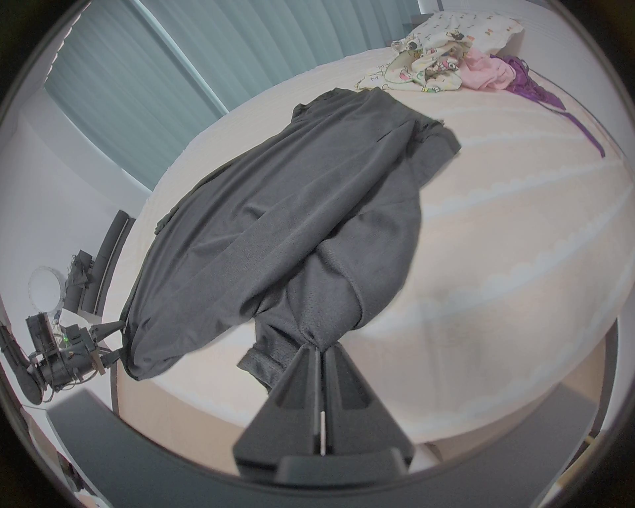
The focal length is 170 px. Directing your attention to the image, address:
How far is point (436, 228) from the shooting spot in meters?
0.12

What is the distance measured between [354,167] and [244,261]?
14.0cm

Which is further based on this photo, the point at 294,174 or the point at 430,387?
the point at 294,174

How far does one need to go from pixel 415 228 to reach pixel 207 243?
22.9cm

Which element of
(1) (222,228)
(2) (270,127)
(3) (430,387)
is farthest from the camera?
(2) (270,127)

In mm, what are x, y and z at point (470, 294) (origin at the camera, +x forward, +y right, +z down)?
(89, 101, 27)

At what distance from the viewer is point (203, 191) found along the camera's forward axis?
297mm

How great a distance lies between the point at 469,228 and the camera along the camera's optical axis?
0.10 meters

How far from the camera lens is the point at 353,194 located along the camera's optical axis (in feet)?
0.43

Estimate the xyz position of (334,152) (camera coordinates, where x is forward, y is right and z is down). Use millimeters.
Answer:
(193, 21, -125)

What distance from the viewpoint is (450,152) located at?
13.5cm

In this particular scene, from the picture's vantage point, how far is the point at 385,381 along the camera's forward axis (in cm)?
8.7

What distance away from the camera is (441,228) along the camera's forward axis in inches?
4.50

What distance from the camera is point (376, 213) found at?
0.421ft

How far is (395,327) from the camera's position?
0.10 meters

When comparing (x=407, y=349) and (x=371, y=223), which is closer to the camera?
(x=407, y=349)

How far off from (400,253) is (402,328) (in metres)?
0.05

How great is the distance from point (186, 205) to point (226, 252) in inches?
9.84

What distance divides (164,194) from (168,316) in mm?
619

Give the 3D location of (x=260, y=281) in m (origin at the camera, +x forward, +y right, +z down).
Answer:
(0.128, -0.044, 0.021)

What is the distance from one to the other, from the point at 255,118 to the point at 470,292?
66.0 cm

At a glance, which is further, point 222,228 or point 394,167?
point 222,228

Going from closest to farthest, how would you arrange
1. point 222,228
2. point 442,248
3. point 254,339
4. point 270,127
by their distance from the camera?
point 442,248, point 254,339, point 222,228, point 270,127
